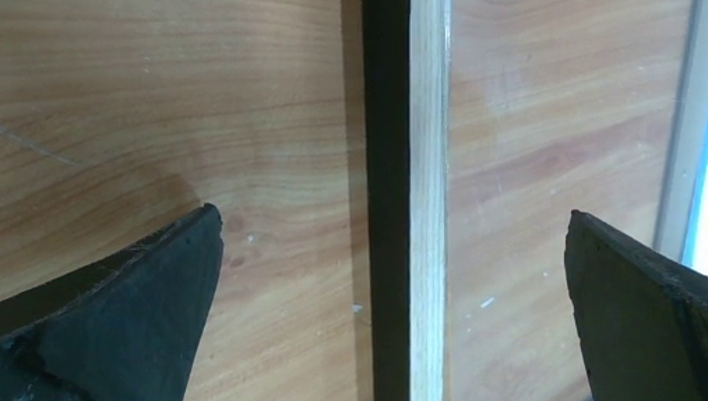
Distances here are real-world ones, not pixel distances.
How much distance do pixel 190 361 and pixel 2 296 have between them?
43 mm

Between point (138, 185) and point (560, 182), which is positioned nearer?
point (138, 185)

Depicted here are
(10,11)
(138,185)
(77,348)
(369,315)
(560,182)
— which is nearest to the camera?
(77,348)

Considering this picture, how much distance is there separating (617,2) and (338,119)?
0.468ft

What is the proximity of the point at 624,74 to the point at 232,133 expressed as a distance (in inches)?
7.34

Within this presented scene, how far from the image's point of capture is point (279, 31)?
0.503 ft

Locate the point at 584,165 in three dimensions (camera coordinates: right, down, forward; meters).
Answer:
(0.102, -0.015, 0.260)

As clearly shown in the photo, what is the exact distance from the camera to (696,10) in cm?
27.4

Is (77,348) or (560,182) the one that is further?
(560,182)

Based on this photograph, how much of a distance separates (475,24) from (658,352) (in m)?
0.128

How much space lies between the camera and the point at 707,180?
33.7 centimetres

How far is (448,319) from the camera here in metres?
0.235

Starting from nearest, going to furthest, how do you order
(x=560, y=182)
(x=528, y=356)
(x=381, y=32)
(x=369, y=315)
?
(x=381, y=32) → (x=369, y=315) → (x=560, y=182) → (x=528, y=356)

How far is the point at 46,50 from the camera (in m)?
0.125

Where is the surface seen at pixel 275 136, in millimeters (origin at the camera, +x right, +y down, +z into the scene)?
(-21, -17, 163)

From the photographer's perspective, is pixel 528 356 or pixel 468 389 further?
pixel 528 356

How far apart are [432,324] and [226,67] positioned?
0.118 metres

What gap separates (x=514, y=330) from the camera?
0.881 feet

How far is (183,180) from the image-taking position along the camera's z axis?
152 millimetres

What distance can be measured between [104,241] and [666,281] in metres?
0.120

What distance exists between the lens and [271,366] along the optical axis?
0.190m

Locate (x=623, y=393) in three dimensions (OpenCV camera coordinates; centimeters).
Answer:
(5.0, 3.6, 11.1)

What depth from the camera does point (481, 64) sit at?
201mm
